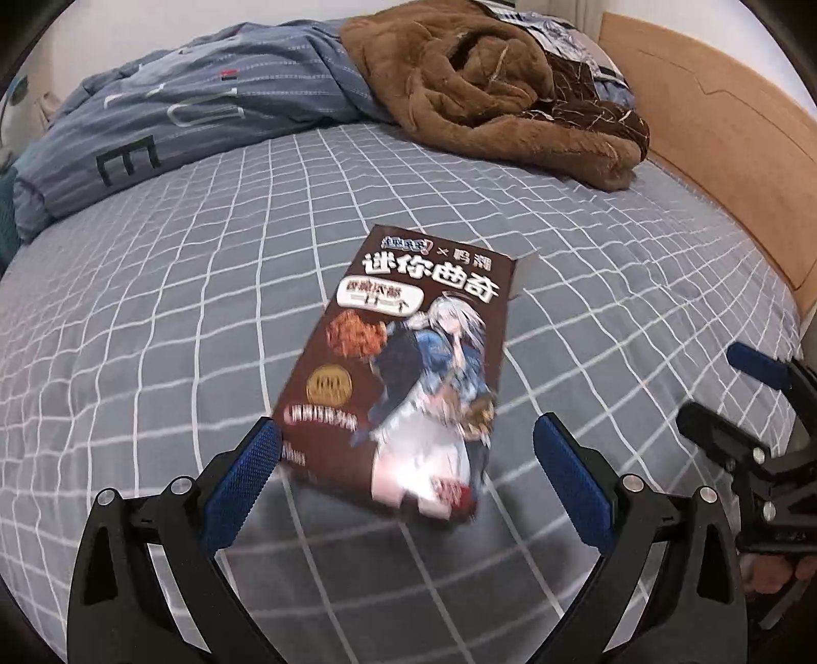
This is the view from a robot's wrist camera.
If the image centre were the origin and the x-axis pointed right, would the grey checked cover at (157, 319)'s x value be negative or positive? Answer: negative
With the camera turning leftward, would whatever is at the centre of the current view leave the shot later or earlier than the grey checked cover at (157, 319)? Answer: earlier
